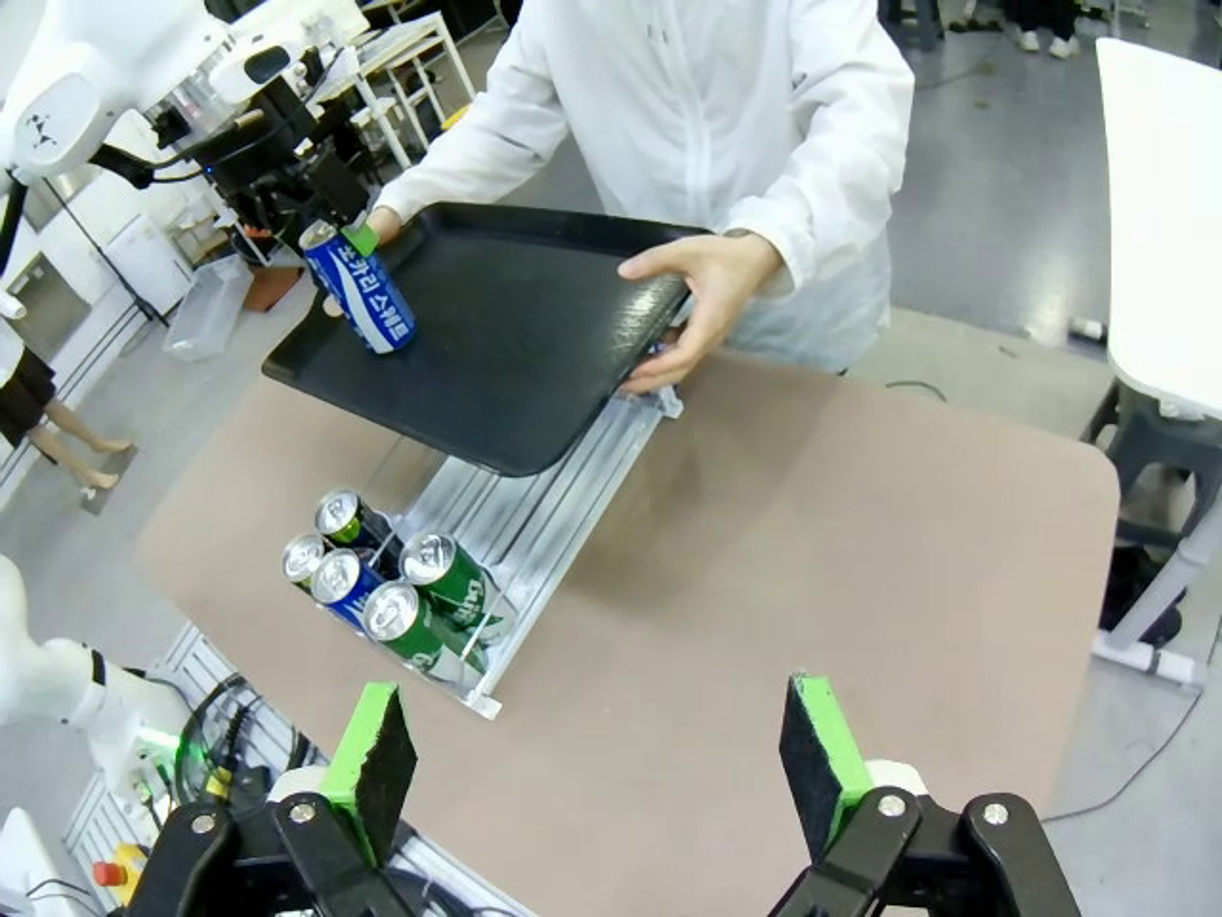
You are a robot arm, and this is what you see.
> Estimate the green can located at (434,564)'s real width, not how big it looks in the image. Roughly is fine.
I'd put it at 5 centimeters.
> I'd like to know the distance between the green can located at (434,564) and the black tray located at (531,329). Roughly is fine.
approx 22 centimeters
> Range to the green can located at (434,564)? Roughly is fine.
Close to 54 centimeters.
